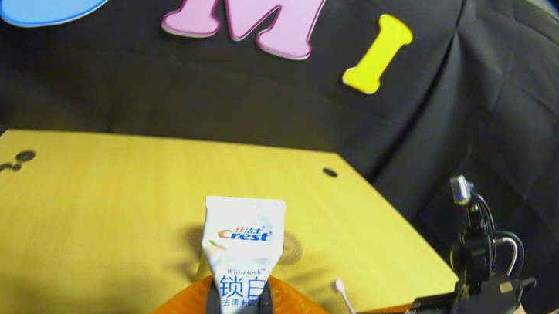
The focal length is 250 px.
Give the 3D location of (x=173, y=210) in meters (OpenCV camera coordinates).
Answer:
(-0.185, 0.106, 0.396)

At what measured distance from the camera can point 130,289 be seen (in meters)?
0.234

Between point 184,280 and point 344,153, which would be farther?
point 344,153

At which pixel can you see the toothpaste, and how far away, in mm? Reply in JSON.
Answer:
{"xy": [242, 250], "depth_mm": 126}

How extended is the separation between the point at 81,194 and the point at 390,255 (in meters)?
0.656

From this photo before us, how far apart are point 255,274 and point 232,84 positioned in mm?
528

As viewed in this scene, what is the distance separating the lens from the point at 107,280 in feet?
0.750

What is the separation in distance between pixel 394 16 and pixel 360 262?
71.0 cm

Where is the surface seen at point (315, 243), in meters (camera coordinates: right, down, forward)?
(0.074, 0.188, 0.450)

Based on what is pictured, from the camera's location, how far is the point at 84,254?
24.2cm

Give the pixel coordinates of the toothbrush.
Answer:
(340,289)

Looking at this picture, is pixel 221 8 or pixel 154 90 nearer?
pixel 221 8

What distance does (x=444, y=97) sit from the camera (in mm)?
788

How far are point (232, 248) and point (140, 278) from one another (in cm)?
24.3

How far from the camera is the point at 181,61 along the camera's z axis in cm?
47.1

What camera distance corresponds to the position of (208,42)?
1.519 feet

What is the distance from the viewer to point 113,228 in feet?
1.003

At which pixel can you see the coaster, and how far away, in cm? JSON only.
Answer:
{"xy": [291, 247], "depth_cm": 42.0}

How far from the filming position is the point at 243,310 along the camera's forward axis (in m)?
0.102

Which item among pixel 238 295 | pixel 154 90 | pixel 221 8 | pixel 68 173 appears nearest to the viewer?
pixel 238 295
